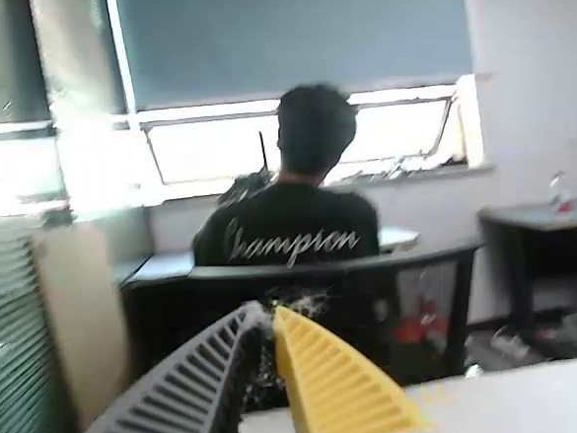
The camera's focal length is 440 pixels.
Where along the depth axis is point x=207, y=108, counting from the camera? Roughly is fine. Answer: 75 in.
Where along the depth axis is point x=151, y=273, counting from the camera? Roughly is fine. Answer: 63 in.
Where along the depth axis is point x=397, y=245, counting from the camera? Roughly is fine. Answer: 64 in.
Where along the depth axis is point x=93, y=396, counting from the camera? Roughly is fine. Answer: 46 in.
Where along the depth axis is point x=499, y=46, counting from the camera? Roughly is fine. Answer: 81 in.
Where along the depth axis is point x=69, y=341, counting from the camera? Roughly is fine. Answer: 42 in.
